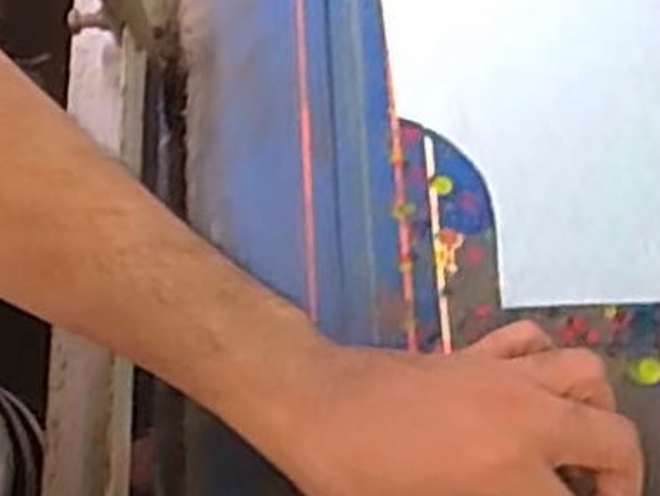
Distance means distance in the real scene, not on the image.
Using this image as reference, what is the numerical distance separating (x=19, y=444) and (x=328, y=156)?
27.0 cm

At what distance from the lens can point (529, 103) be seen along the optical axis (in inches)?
21.70

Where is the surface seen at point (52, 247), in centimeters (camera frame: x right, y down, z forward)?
(-9.9, 0.0, 37.4)

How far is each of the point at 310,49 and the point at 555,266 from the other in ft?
0.567

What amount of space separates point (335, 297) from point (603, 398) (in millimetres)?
138

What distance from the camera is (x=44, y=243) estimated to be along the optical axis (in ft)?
1.225

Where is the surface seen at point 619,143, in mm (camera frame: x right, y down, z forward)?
(144, -53, 542)

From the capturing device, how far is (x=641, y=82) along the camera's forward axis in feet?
1.827

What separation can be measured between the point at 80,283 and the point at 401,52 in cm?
25.3

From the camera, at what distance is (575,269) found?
1.690 ft

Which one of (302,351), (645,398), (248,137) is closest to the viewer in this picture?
(302,351)

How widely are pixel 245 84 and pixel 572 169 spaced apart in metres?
0.176

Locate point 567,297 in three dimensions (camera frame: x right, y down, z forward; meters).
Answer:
(0.111, 0.023, 0.510)

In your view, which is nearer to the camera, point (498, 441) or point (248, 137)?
point (498, 441)

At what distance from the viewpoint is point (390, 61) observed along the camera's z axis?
0.565m

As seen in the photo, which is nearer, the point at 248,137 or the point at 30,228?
the point at 30,228

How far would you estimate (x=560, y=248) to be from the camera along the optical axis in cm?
51.9

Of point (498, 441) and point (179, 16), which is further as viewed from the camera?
point (179, 16)

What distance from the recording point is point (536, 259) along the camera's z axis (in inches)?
20.36

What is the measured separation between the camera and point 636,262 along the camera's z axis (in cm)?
51.6

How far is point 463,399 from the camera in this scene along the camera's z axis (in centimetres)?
41.0

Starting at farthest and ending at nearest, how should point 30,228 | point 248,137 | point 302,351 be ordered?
point 248,137 → point 302,351 → point 30,228

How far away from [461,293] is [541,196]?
0.064m
